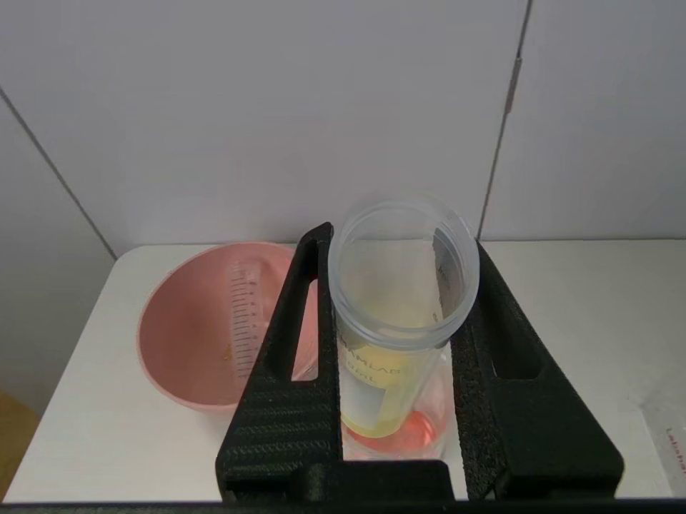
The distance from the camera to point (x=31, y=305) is 61.5 cm.
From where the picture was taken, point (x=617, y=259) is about 44.9 cm away.
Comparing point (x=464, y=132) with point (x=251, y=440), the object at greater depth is point (x=464, y=132).
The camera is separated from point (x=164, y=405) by 39.6 cm.
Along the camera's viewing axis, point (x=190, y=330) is 40.1 cm out.
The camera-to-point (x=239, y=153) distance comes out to 40.6 cm.
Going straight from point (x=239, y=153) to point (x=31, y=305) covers 41.5 cm.
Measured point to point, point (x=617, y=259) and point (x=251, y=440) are 47.5 cm apart.
